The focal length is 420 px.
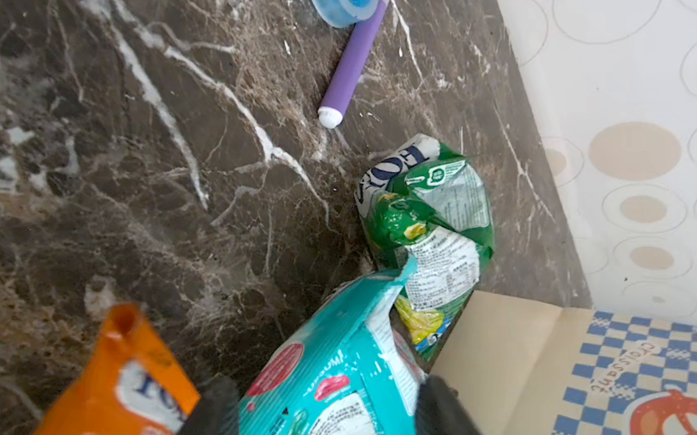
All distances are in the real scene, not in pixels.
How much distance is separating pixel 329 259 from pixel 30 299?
0.15 m

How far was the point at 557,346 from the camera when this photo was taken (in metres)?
0.32

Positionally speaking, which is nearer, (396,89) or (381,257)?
(381,257)

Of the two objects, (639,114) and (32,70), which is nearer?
(32,70)

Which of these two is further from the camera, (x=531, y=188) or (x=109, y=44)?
(x=531, y=188)

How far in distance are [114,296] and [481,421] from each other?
0.816 feet

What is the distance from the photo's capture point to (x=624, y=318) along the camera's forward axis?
33.5 cm

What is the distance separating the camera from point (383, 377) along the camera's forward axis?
0.650 feet

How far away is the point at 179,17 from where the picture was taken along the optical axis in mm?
177

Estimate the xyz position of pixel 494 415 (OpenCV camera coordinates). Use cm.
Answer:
(9.6, 12.2, 30.1)

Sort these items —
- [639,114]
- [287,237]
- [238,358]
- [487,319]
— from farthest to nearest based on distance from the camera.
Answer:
1. [639,114]
2. [487,319]
3. [287,237]
4. [238,358]

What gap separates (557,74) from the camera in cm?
55.7

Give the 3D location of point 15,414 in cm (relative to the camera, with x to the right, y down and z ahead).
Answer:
(-11.3, 6.1, 14.1)

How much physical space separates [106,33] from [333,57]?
13.9cm

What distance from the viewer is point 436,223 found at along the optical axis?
9.95 inches

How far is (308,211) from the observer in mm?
245

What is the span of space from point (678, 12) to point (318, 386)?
1.765ft

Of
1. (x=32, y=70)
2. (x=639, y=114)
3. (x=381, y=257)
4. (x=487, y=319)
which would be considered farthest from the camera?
(x=639, y=114)

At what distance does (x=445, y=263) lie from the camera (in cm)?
25.8

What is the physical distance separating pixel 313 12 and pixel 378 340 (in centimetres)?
17.9

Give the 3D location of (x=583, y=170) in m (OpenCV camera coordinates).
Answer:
(0.361, -0.071, 0.660)

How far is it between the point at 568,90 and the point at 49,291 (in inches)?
24.27

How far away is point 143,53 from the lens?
16.6cm
